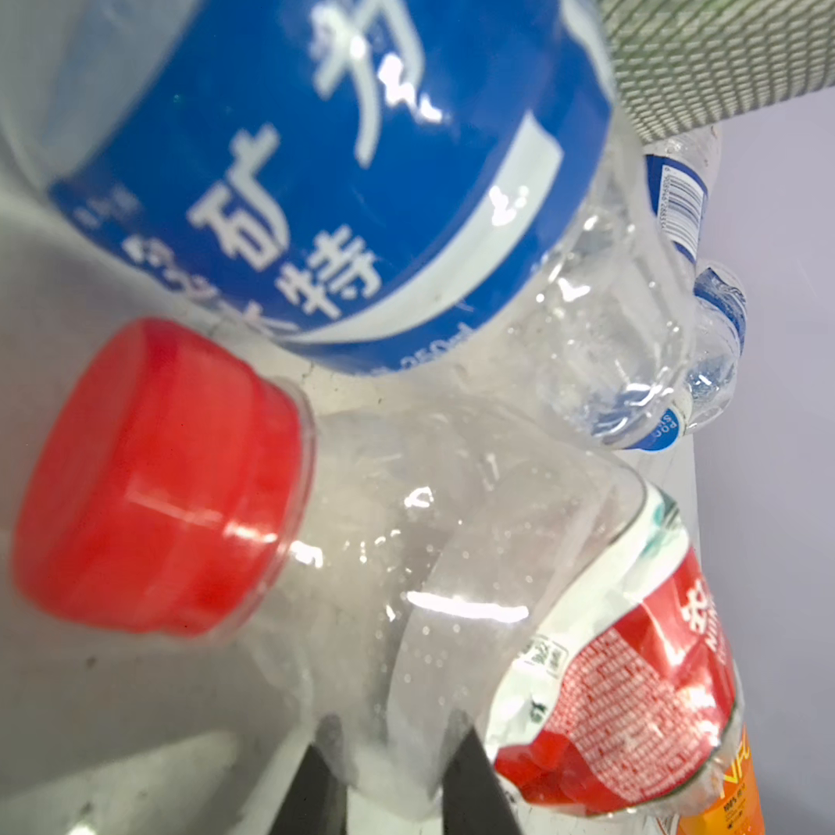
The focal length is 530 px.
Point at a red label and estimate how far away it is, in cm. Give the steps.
Pixel: (632, 734)
Endpoints: (544, 806), (721, 629)
Size in the image = √((721 - 544)² + (806 - 629)²) = 250 px
True size ≈ 4.5 cm
Depth = focal length × true size / size in the image = 530 × 4.5 / 250 = 9.5 cm
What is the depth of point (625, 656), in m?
0.090
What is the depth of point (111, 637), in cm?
7.8
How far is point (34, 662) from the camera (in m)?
0.070
